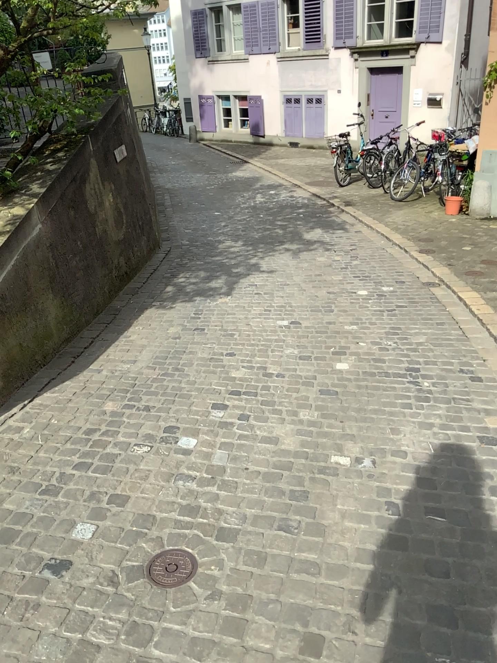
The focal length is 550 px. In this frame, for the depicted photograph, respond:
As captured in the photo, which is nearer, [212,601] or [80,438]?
[212,601]

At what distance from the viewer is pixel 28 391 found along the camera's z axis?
3.29 meters

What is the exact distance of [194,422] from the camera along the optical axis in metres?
2.96

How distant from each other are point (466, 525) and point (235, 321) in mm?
2618

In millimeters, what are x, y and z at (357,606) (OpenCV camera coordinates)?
(366, 938, 1830)

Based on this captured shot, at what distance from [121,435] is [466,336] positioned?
8.87ft

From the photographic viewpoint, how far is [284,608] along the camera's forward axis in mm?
1824

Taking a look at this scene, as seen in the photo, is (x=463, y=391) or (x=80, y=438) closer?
(x=80, y=438)

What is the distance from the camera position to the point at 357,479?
2.49 meters

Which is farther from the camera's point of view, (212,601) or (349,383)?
(349,383)

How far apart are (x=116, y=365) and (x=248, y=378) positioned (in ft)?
2.98

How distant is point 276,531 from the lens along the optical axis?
2.17 meters

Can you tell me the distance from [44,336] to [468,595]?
9.47 ft

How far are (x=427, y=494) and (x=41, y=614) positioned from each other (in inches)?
62.1

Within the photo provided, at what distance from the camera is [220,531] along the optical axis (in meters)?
2.18

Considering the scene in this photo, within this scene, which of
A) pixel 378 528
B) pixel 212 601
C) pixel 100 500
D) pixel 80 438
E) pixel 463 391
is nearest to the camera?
pixel 212 601

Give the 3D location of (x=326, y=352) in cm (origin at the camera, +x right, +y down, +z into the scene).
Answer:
(55, 20, 386)

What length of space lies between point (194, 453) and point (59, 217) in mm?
2338

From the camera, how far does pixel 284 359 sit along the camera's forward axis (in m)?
3.74

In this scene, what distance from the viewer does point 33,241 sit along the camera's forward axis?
362 cm

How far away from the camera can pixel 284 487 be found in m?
2.44

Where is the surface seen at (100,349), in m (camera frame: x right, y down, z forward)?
(-1.05, 0.18, 3.93)

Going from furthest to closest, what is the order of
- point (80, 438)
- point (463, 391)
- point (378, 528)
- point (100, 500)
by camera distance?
point (463, 391), point (80, 438), point (100, 500), point (378, 528)
